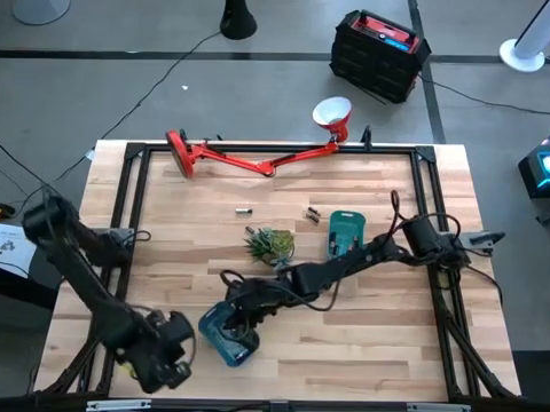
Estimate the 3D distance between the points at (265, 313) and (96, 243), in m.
0.421
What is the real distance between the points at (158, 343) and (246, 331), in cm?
18.4
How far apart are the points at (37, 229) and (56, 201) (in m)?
0.059
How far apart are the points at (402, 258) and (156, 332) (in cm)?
52.4
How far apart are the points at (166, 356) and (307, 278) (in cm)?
35.5
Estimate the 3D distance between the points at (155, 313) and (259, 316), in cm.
24.7
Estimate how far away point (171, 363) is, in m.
0.786
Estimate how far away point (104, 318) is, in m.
0.654
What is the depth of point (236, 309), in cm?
78.1
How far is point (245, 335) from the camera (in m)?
0.770
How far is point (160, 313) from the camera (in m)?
0.855
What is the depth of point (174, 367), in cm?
77.3
